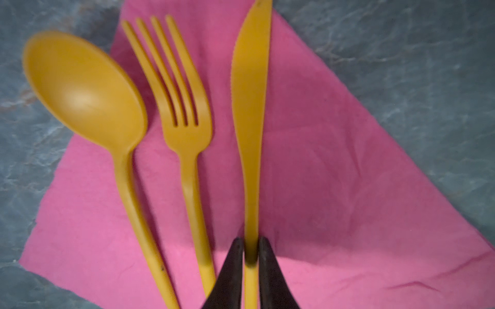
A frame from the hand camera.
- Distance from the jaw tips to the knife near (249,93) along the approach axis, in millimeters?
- about 8mm
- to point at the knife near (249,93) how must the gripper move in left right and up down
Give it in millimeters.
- right: 1mm, up: 75mm
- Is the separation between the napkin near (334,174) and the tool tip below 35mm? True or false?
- false
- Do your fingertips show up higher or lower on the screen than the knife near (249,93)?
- lower
